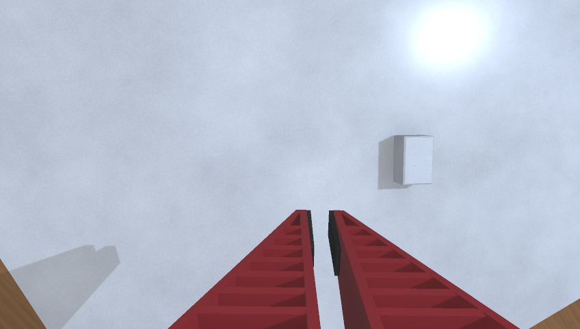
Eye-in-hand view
I need to move sideways to line up with the block near column 413, row 159, and the move is 6.1 cm to the right.
Measured at the fingertips, my distance to the spot at pixel column 470, row 47 is 18.1 cm.
Right now, the spot at pixel column 224, row 242 is 12.2 cm from the gripper tips.
With respect to the gripper tips, the lateral displacement of the spot at pixel column 552, row 212 is 16.4 cm to the right.
The approach-axis offset between the TCP and the spot at pixel column 552, row 212 is 13.2 cm.
